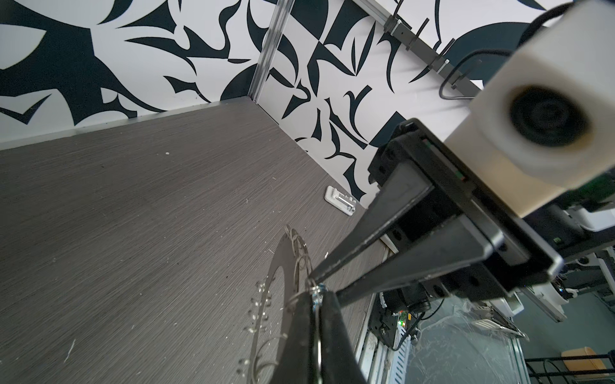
Query: Find the distance between the spot at pixel (214, 236) and the camera. In inches, please.
Result: Approx. 17.8 in.
Query: dist the spot at pixel (441, 322) to the spot at pixel (214, 236) in inches?
Result: Approx. 26.2 in.
Query: Calculate the distance from the spot at pixel (241, 85) to the spot at pixel (197, 338). In inches, please.
Result: Approx. 29.3 in.
Query: Along the viewing direction, how far away is the spot at pixel (441, 322) in inches?
Result: Approx. 24.6 in.
Query: What depth would a depth sensor at the camera report for the spot at pixel (197, 338) in inches?
Result: Approx. 13.5 in.
Query: How far into the scene is the spot at pixel (113, 91), counting from the camera in inches?
Result: Approx. 18.7 in.
